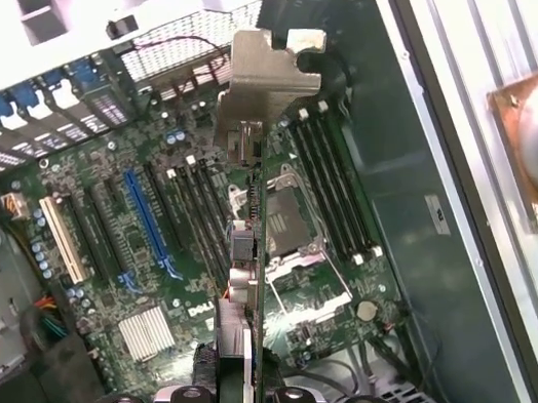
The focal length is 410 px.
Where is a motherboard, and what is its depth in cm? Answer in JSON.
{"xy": [125, 294], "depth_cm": 39.6}
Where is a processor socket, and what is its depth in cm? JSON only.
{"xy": [287, 218], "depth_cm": 39.5}
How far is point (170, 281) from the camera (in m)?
0.397
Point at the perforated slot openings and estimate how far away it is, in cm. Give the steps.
Pixel: (165, 61)
Edge pixels: (126, 64), (258, 10)
Span in the image = sqrt((258 - 126)**2 + (64 - 10)**2) = 143 px
Real span ~ 10.8 cm
Distance from the camera = focal length * real span / span in the image = 410 * 10.8 / 143 = 31.0 cm
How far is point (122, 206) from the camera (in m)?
0.392
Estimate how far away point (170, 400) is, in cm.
10.1
